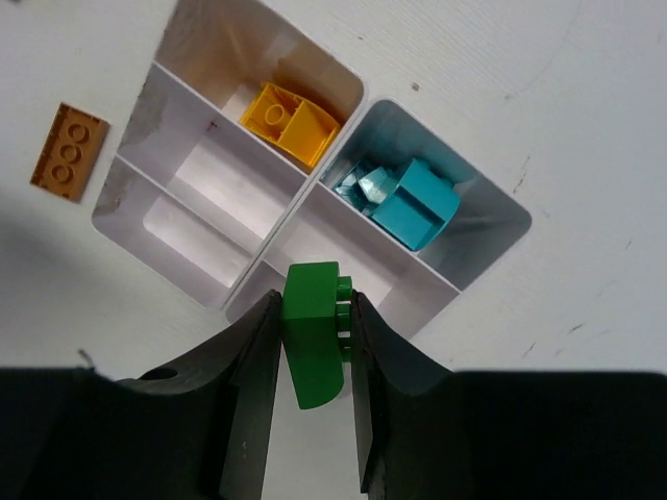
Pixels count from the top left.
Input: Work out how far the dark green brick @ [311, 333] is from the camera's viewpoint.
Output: Around 135 mm
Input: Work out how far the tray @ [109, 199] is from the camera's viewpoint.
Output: Around 242 mm
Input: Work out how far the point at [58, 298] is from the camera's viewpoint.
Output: Around 311 mm
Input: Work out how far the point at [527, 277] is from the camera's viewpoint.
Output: Around 328 mm
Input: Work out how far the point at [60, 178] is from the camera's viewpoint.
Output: Around 298 mm
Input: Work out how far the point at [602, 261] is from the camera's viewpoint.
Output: Around 330 mm
